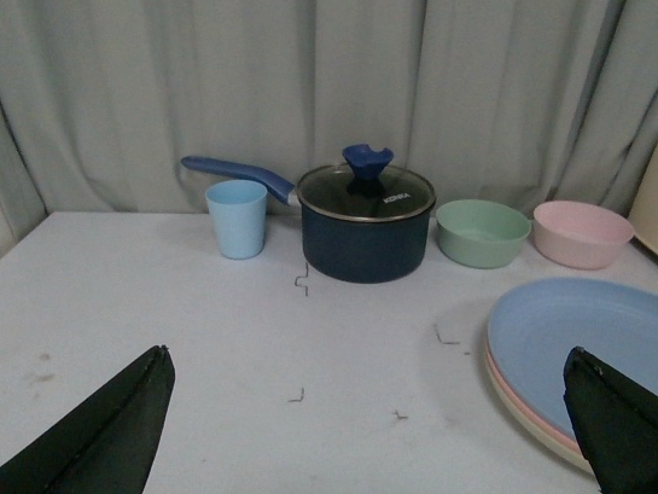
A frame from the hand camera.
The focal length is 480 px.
Tell me how far into the scene the spot at (85,352) sits, measured from the camera. Roughly is fine. It's about 470 mm away.
How far from the camera would you say the spot at (488,237) is? Roughly is fine. About 662 mm.
how far is it the spot at (651,295) to the spot at (458,125)
Roughly is fine. Looks like 291 mm.
Work out whether the spot at (651,295) or the spot at (74,97) is the more distant one. Farther: the spot at (74,97)
The spot at (397,221) is how far from the spot at (74,97)? Roughly is fine. That's roughly 438 mm.
What's the camera's distance to the spot at (458,125)? Roughly is fine. Roughly 622 mm.
